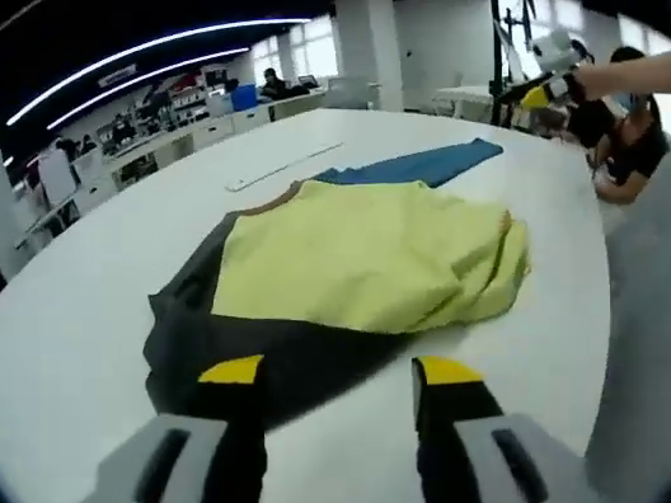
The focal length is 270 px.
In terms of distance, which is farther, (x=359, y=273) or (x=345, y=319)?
(x=359, y=273)

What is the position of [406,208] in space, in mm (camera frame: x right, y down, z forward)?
(82, -50, 303)

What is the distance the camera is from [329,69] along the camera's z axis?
4525 millimetres

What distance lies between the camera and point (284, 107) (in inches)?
101.89

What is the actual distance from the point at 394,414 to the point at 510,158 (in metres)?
0.532

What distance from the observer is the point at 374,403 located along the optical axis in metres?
0.151

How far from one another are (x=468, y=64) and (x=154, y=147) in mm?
4721

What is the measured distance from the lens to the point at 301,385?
0.503 feet

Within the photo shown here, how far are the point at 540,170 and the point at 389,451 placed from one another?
20.76 inches

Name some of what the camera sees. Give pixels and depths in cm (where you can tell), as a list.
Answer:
- bench (71, 330)
- colour-block garment (338, 286): 19.5 cm

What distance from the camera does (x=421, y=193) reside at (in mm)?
315

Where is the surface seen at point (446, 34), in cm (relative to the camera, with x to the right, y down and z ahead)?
(193.8, -377.8, 322.9)

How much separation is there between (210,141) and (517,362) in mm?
2433

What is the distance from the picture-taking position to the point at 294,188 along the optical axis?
1.266ft

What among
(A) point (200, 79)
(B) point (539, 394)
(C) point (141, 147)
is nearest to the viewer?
(B) point (539, 394)

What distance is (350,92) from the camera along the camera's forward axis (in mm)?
2586

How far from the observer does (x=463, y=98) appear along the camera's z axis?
1.784 m

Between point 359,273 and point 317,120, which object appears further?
point 317,120
